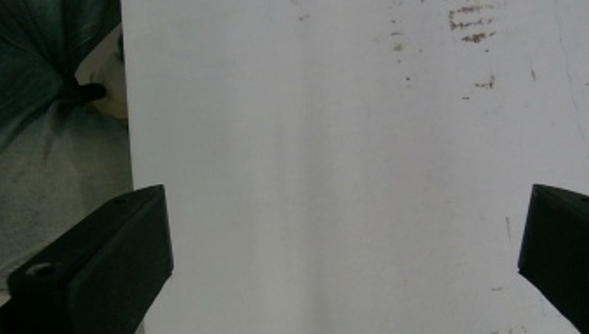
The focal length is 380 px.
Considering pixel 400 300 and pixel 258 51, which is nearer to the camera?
pixel 400 300

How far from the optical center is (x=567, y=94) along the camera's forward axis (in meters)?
0.25

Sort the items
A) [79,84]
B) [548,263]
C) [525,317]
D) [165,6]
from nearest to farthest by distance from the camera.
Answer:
[548,263] → [525,317] → [165,6] → [79,84]

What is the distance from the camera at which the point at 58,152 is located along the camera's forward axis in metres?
0.36

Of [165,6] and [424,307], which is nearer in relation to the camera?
[424,307]

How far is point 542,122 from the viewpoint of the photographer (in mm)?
249

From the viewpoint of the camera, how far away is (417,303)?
23.3 cm

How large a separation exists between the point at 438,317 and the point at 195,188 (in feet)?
0.57

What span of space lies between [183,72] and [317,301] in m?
0.17

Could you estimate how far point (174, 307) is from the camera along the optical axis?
23.5 cm

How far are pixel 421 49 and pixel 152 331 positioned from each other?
9.97 inches

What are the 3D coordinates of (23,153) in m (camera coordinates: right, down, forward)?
(-0.245, -0.012, 0.350)

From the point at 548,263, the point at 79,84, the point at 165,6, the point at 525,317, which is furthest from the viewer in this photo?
the point at 79,84

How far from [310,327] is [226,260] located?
0.07 m

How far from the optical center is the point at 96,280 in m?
0.07

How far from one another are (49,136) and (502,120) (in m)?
0.39

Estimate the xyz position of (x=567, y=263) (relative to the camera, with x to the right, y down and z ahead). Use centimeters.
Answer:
(6.0, 2.1, 7.9)

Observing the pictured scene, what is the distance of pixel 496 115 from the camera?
25.0cm

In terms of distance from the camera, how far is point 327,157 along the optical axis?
0.25m

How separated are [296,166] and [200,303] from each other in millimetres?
105

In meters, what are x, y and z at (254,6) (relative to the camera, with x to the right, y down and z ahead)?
(-0.027, -0.110, 0.263)

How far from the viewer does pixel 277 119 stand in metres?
0.25

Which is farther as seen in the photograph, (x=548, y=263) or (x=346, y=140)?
(x=346, y=140)
